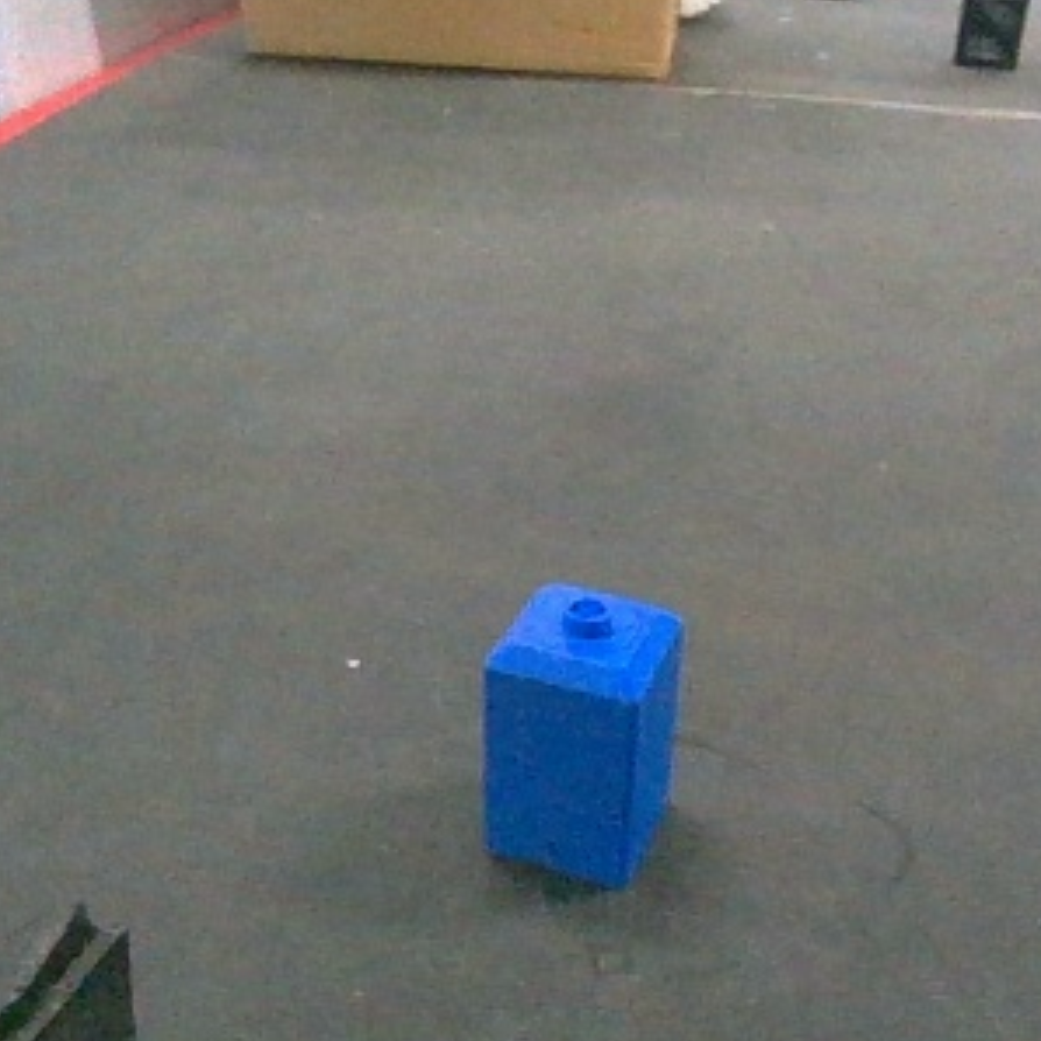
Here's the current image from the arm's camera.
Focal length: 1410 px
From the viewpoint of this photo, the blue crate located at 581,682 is 36.8cm away.
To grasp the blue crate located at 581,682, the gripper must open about 5.4cm.
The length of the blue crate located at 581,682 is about 8.1cm.
